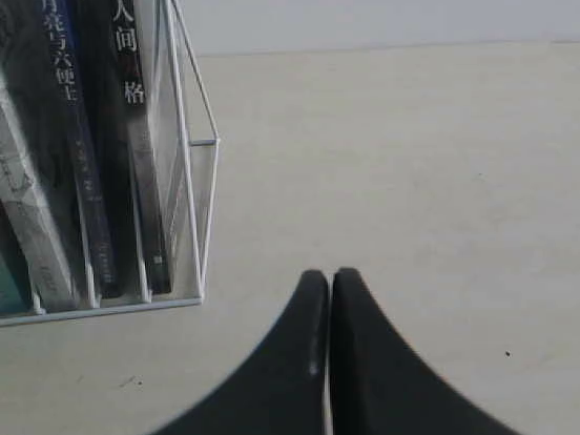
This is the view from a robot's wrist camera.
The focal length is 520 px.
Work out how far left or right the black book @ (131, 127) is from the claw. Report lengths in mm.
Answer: left by 104 mm
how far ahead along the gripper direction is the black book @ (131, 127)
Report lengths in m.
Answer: 0.162 m
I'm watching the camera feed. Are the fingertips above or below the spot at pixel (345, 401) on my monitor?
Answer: above
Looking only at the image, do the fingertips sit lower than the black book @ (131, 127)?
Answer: yes
